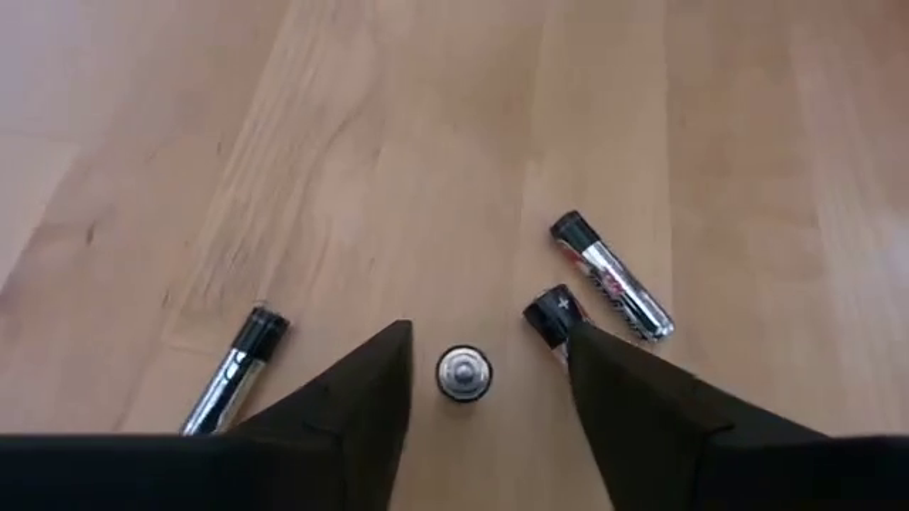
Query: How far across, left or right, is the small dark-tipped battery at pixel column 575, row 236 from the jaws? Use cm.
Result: Something like 2.3 cm right.
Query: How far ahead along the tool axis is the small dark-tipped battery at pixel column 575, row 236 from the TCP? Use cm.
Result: It's 2.9 cm.
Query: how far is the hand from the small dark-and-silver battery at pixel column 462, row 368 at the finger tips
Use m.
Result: That's about 0.030 m.
